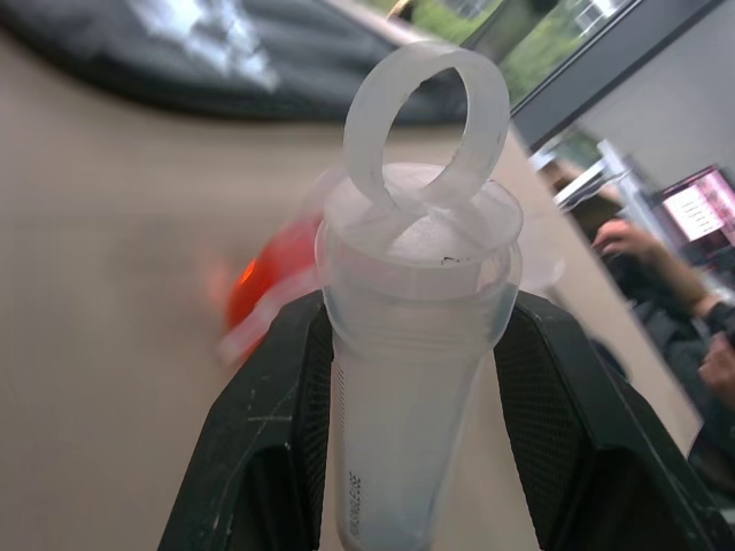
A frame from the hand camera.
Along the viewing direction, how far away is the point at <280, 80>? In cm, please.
38 cm.

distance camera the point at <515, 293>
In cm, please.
8 cm.

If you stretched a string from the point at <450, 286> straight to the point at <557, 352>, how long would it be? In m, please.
0.02 m.

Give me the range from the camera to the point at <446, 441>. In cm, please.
10 cm.

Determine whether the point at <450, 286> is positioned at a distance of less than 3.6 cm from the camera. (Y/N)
N.

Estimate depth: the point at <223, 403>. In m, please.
0.06 m.

